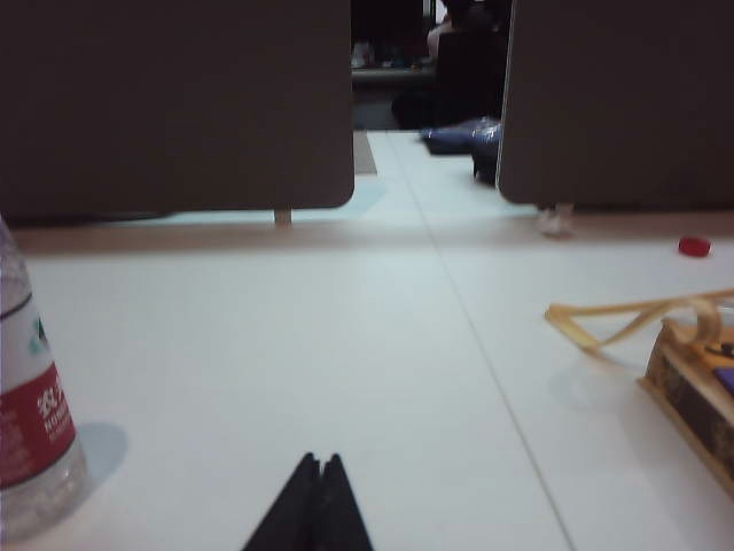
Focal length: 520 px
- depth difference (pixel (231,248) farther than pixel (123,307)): 13.7 centimetres
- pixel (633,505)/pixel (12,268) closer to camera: pixel (12,268)
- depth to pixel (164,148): 66.7 centimetres
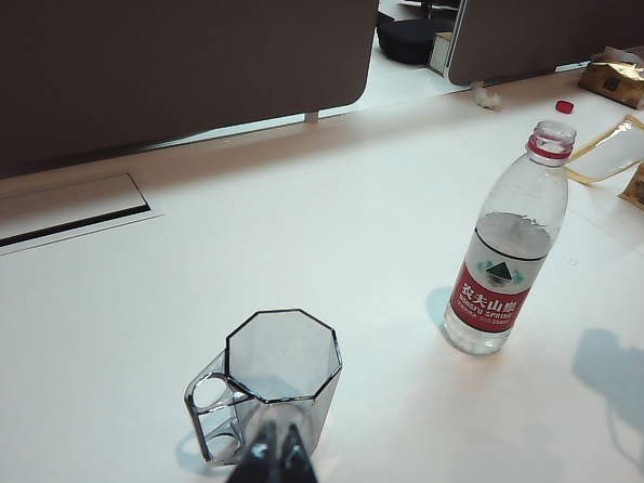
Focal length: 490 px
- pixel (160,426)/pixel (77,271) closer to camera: pixel (160,426)
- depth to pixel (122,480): 35.8 centimetres
